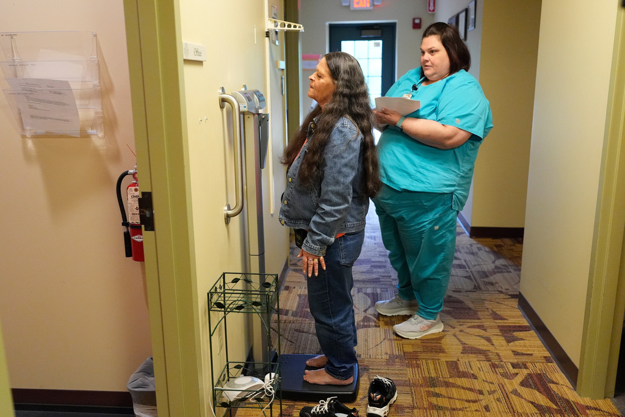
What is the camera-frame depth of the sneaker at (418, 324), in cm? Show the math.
Edge pixels: (394, 331), (440, 318)
Real size across the view ≈ 26.8 cm
Size in the image = √((440 - 394)² + (331 - 318)²) = 48 px
Focal length ≈ 560 px
Distance from the camera = focal length · real size / size in the image = 560 · 26.8 / 48 = 312.7 cm
